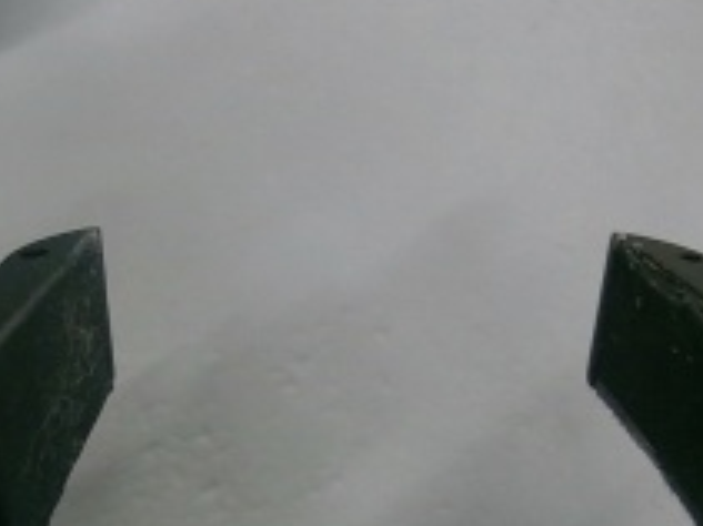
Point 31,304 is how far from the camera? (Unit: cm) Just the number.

8.1

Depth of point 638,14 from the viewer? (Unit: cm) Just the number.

17.6

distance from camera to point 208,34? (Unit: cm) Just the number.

15.7

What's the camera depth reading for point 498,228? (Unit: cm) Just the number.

14.8

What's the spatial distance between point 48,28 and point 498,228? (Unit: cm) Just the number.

10.3

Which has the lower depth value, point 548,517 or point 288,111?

point 548,517

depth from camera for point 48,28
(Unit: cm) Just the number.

15.2

